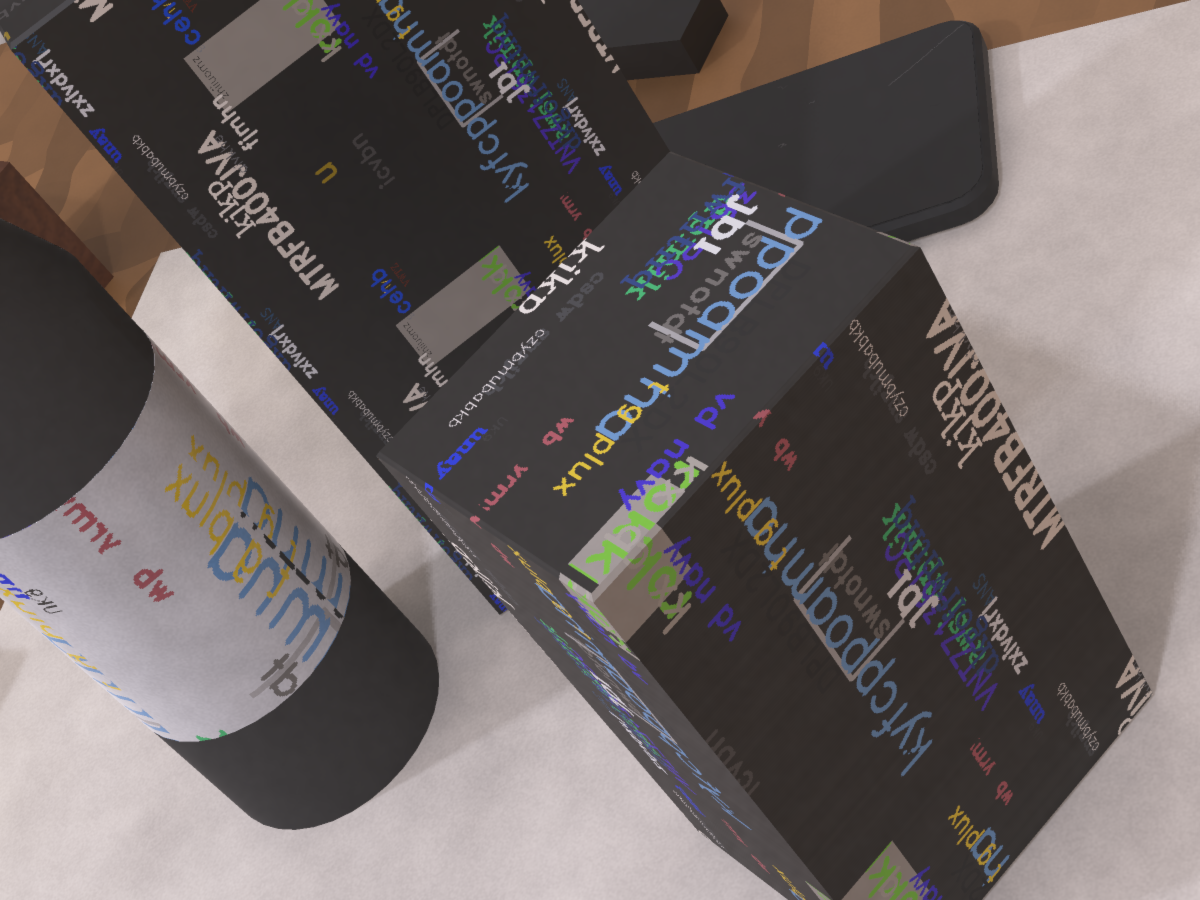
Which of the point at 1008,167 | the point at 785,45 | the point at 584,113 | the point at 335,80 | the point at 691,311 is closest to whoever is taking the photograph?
the point at 691,311

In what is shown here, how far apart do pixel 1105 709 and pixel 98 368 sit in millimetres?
204

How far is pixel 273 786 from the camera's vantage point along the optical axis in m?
0.468

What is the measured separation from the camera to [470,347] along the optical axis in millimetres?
452

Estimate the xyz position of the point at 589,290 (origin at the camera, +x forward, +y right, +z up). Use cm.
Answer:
(34.4, -0.2, 2.7)

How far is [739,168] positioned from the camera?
0.549 metres

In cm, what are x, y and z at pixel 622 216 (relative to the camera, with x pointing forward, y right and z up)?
(35.3, 0.4, 4.0)

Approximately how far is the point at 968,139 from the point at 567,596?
245 mm

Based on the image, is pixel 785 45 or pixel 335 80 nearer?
pixel 335 80

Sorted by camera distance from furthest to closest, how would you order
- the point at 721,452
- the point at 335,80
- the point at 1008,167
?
1. the point at 1008,167
2. the point at 335,80
3. the point at 721,452

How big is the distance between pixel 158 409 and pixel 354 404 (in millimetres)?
48

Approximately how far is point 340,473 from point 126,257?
0.565 ft

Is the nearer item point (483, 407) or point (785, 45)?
point (483, 407)

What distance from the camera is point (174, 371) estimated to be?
16.89 inches

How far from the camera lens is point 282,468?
1.883 feet

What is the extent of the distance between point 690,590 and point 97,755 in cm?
27.2

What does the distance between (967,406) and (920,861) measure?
0.089 meters

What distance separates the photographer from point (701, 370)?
0.318 meters

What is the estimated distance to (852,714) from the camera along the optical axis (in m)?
0.344

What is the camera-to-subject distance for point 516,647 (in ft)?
1.597

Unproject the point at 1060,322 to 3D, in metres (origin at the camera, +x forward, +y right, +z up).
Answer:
(0.471, 0.105, 0.029)

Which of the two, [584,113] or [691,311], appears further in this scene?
[584,113]

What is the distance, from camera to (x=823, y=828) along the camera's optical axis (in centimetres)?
35.0
